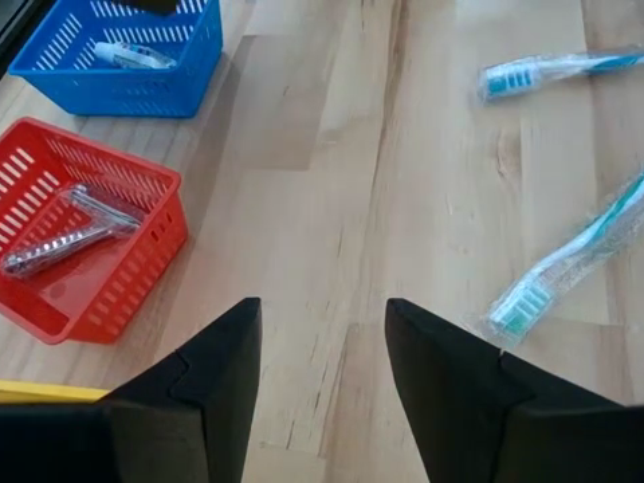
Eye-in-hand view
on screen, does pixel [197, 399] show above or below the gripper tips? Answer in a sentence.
In the 2D image, pixel [197, 399] is below the gripper tips.

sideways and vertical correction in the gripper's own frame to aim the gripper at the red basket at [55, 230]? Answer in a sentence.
The in-plane displacement from the gripper axis to the red basket at [55, 230] amounts to 7.2 inches to the left and 1.7 inches down.

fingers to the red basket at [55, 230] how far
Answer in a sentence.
The gap from the gripper tips to the red basket at [55, 230] is around 11.1 inches.

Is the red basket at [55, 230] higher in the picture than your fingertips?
Yes.

